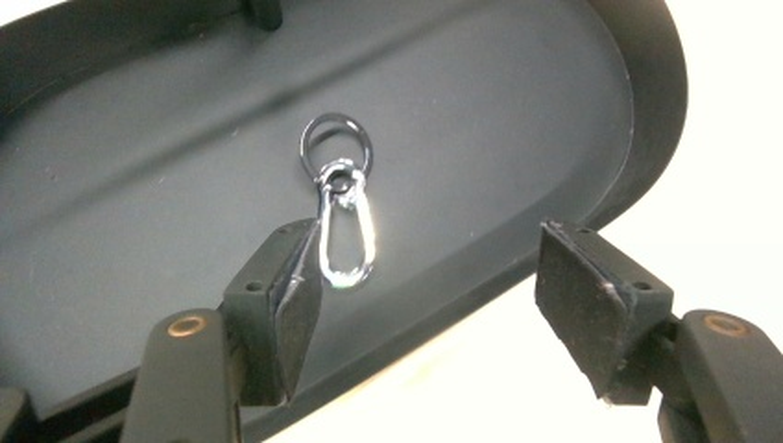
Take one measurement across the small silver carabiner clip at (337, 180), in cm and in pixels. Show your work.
Actual size ≈ 7.1 cm
Edge pixels: (335, 113), (341, 288)
Size in pixels = √((341 − 335)² + (288 − 113)²) = 175 px
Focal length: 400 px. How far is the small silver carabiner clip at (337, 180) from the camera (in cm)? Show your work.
Depth = focal length × actual size ÷ size in pixels = 400 × 7.1 ÷ 175 = 16.2 cm
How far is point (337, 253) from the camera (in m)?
0.155
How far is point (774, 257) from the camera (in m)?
0.191
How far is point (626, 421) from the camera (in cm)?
16.1
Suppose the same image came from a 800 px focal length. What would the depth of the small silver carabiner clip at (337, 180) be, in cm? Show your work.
Depth = focal length × actual size ÷ size in pixels = 800 × 7.1 ÷ 175 = 32.5 cm
